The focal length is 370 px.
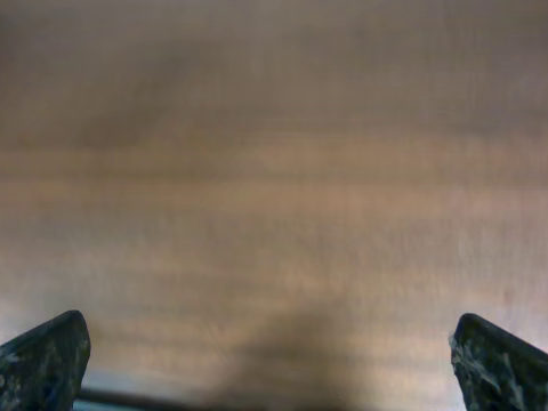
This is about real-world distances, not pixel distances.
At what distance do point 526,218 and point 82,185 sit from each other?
0.56 meters

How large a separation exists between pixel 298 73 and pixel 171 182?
225mm

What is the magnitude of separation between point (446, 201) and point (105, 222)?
0.43 metres

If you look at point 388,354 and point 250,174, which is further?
point 250,174

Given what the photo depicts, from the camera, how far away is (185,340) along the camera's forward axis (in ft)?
1.40

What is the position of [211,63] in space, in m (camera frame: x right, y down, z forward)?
(-0.091, -0.207, 0.536)

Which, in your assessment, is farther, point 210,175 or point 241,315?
point 210,175

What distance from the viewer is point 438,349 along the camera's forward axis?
14.69 inches

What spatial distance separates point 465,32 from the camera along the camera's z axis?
1.537 feet

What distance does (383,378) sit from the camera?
376mm

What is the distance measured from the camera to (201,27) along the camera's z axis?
560mm

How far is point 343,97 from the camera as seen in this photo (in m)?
0.48

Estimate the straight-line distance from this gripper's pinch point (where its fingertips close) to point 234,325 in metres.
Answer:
0.34

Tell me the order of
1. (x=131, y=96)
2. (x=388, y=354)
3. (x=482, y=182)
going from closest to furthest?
(x=388, y=354)
(x=482, y=182)
(x=131, y=96)

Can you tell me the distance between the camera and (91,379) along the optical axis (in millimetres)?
436

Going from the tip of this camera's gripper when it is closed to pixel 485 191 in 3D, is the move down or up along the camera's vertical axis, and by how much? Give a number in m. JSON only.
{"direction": "up", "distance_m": 0.050}

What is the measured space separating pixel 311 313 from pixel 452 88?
318 millimetres

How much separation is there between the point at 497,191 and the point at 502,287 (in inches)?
4.07

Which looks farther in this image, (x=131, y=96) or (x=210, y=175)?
(x=131, y=96)

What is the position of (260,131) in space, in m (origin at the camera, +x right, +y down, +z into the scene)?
(-0.017, -0.097, 0.486)

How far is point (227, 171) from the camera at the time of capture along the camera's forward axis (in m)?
0.48

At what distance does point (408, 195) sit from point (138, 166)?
353mm

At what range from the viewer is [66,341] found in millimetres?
85

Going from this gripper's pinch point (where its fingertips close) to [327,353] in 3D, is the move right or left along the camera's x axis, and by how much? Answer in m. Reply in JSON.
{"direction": "right", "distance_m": 0.058}

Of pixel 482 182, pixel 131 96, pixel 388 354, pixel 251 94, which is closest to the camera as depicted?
pixel 388 354

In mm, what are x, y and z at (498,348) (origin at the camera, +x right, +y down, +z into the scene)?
(47, 30, 78)

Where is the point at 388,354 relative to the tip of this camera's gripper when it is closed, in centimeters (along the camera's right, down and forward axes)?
(11.9, 11.8, 28.6)
